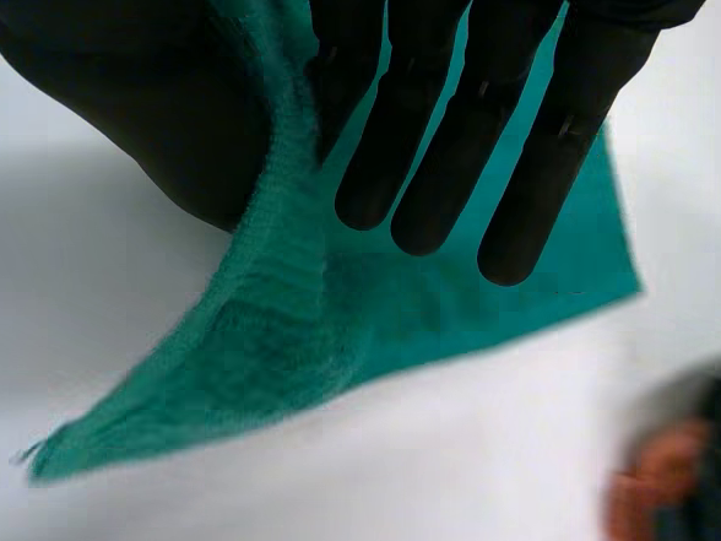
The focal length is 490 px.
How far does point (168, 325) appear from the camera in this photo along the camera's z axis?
0.666 feet

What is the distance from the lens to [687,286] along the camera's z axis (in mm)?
402

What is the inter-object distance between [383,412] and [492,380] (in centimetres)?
7.6

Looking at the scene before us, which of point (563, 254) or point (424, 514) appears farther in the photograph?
point (563, 254)

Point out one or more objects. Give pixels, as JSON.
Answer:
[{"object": "green towel", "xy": [302, 334]}]

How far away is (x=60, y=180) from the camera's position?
183 mm

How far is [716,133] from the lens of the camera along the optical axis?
0.45 m

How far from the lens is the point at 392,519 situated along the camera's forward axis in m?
0.24

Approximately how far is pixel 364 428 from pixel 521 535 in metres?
0.13

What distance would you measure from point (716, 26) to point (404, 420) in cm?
51.4

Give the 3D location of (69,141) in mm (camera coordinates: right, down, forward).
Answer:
(-113, -50, 185)

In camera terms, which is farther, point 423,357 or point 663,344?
point 663,344

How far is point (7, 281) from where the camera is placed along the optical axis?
175mm

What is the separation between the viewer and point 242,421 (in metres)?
0.21

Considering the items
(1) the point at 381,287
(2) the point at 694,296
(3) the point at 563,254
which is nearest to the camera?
(1) the point at 381,287

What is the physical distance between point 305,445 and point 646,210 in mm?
323

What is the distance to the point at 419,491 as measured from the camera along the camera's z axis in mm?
251

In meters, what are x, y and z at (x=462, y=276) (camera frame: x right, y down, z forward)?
(0.058, 0.003, 0.273)
